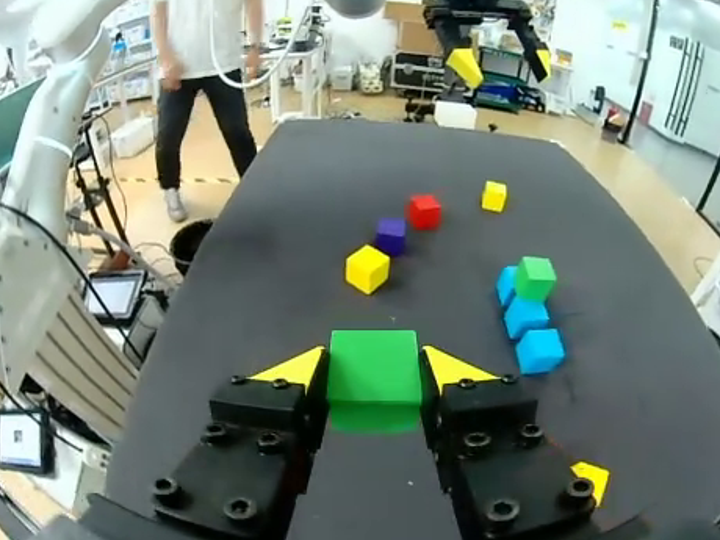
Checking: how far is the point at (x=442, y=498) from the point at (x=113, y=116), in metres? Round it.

4.63m

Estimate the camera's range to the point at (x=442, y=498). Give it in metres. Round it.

0.19m

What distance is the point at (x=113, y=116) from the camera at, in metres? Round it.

2.94m

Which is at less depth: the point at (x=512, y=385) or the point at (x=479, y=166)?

the point at (x=512, y=385)

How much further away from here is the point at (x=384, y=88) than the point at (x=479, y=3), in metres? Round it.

3.23m

